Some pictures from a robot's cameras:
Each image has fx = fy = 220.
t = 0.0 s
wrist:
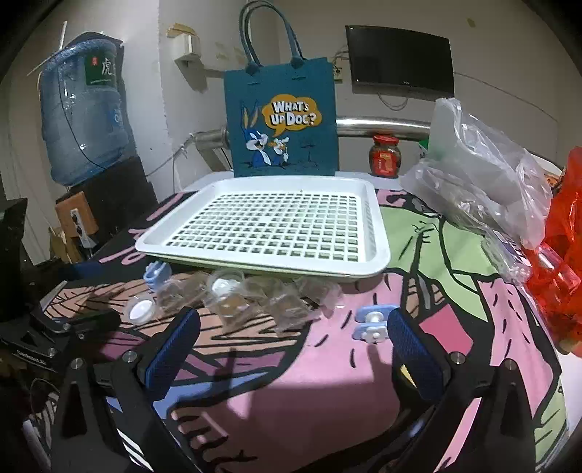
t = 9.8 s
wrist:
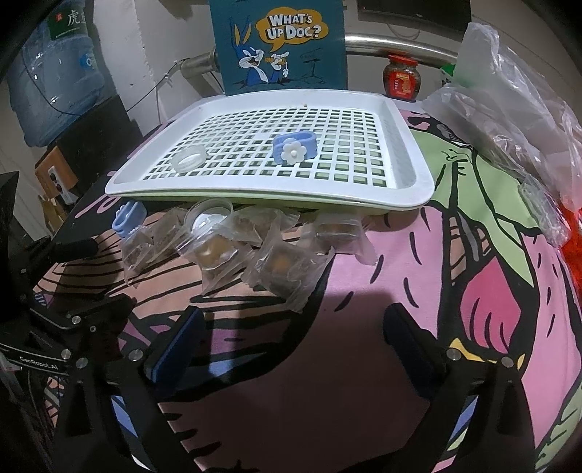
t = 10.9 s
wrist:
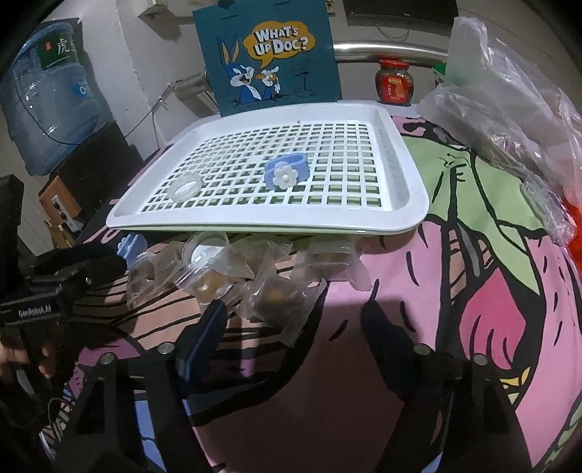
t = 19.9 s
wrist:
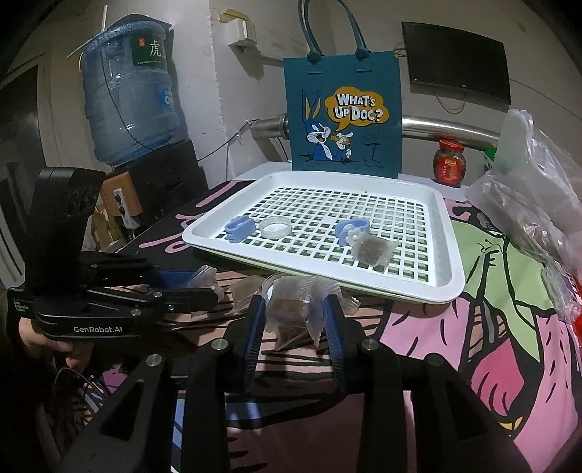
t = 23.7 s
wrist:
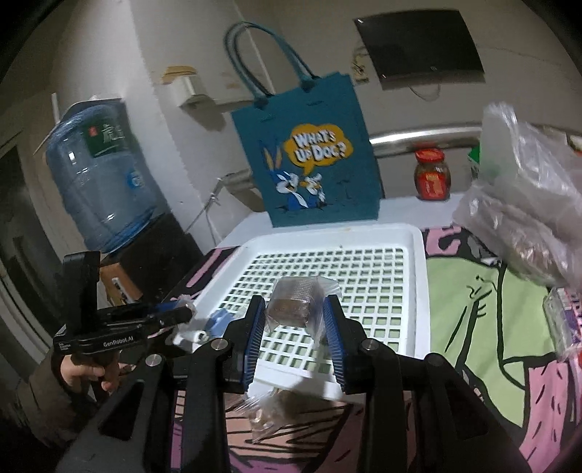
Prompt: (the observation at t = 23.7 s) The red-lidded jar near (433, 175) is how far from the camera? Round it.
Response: Around 14 in

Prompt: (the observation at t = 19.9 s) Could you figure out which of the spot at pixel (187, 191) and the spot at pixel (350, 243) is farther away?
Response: The spot at pixel (187, 191)

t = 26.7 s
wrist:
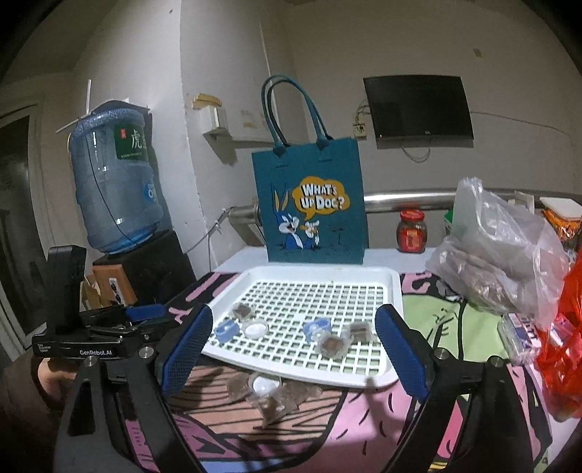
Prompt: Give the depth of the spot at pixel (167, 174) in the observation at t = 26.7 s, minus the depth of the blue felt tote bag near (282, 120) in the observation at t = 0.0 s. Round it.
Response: 5 in

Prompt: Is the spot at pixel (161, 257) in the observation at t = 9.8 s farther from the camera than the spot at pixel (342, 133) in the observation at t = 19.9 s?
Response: Nope

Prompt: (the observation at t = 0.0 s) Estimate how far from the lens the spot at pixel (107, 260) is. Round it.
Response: Around 11 in

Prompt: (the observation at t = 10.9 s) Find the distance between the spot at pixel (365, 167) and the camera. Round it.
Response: Around 8 in

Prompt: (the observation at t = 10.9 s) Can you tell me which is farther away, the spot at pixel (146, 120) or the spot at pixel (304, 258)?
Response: The spot at pixel (146, 120)

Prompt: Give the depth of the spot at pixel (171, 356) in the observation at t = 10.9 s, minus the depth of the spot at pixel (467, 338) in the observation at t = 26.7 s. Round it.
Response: -6 in

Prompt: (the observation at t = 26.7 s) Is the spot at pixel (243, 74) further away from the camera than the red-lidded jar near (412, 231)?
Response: Yep

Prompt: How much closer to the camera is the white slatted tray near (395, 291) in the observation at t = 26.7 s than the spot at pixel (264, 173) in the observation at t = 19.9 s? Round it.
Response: 9 in

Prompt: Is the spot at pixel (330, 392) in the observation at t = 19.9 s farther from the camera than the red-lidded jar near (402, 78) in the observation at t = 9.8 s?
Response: Nope

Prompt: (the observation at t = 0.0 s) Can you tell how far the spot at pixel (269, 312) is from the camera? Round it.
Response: Around 7 in

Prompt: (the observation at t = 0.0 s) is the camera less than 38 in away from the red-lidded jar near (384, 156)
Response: Yep

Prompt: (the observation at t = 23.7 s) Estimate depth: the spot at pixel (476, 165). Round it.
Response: Around 11 in

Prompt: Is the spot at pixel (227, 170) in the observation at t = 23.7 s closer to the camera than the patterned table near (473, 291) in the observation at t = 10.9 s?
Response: Nope

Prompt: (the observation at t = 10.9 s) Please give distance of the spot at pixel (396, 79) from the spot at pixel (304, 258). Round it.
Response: Around 17 in

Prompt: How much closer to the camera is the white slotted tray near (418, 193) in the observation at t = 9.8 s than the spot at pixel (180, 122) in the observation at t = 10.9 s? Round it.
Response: 15 in

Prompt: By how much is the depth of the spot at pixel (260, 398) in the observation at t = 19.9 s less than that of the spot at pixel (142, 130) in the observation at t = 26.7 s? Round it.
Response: 13 in

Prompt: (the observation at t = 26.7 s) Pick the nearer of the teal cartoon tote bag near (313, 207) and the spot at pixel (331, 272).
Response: The spot at pixel (331, 272)

